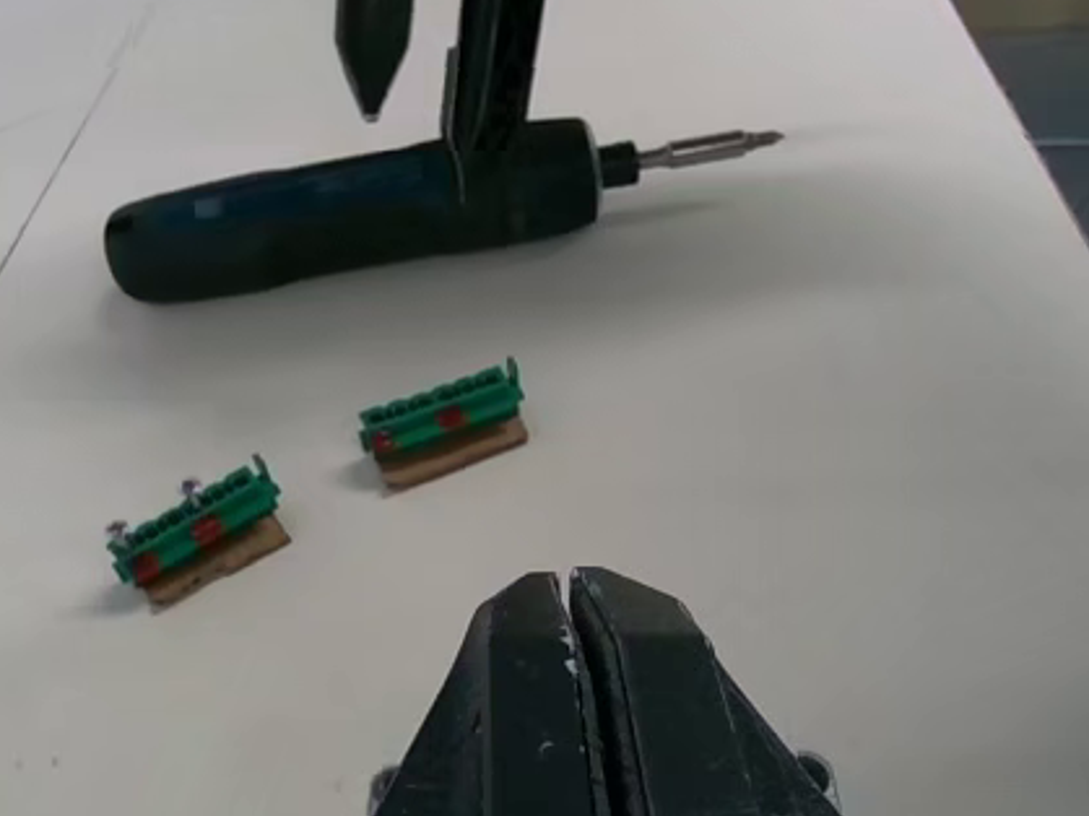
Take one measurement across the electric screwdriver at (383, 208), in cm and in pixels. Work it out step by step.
Actual size ~ 23.1 cm
Edge pixels: (110, 259), (780, 135)
Apparent size = sqrt((780 - 110)**2 + (259 - 135)**2) = 681 px
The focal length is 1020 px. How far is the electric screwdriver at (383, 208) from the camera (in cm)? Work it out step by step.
Depth = focal length * actual size / apparent size = 1020 * 23.1 / 681 = 34.6 cm
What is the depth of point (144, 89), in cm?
47.1
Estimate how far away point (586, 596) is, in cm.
8.3
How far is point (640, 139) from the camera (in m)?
0.372
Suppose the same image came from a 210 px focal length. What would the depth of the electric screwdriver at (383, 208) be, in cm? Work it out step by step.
Depth = focal length * actual size / apparent size = 210 * 23.1 / 681 = 7.1 cm
